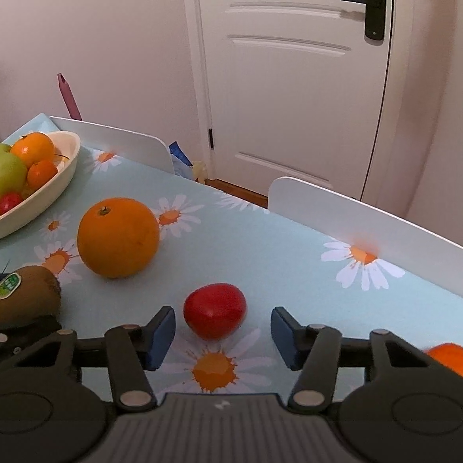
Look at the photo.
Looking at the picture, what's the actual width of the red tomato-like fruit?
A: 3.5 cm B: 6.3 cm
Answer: A: 3.5 cm
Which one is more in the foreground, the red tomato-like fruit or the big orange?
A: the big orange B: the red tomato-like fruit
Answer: B: the red tomato-like fruit
